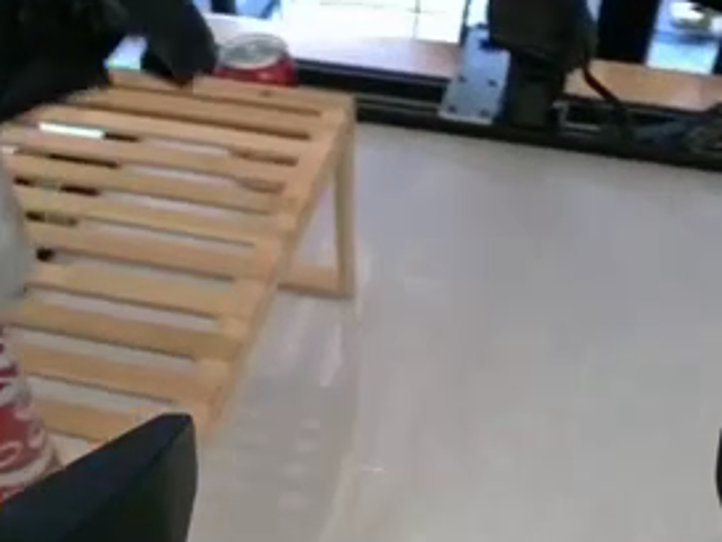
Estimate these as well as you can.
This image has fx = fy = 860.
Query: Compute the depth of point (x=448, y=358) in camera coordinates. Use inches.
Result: I'd say 24.3 in.
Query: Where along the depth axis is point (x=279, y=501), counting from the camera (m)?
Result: Its depth is about 0.532 m.
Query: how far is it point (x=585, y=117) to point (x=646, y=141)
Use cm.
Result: Approximately 6.5 cm.
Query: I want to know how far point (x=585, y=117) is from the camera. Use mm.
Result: Close to 817 mm.
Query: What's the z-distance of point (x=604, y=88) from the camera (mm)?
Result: Point (x=604, y=88) sits about 817 mm away.
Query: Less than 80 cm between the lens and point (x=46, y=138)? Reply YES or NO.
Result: YES.
